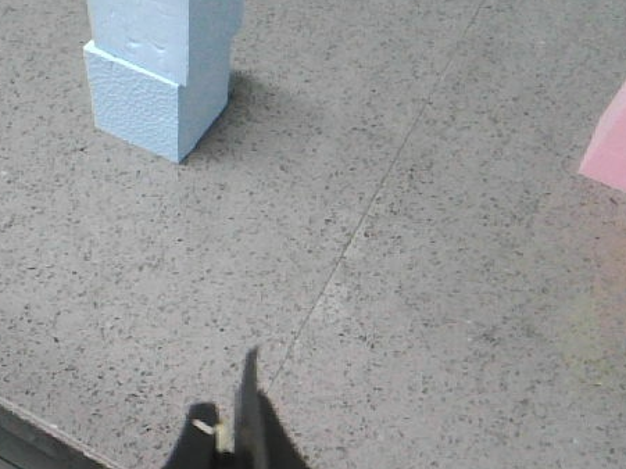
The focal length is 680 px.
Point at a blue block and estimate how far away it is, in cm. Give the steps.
Pixel: (163, 115)
Opposite edges: (92, 99), (224, 106)
Size in pixels = √((224 - 92)² + (106 - 99)²) = 132 px
Actual size ≈ 8.0 cm
Distance = focal length · actual size / size in pixels = 680 · 8.0 / 132 = 41.2 cm
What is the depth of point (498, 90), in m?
0.46
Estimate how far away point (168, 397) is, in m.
0.32
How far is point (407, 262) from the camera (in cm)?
37.1
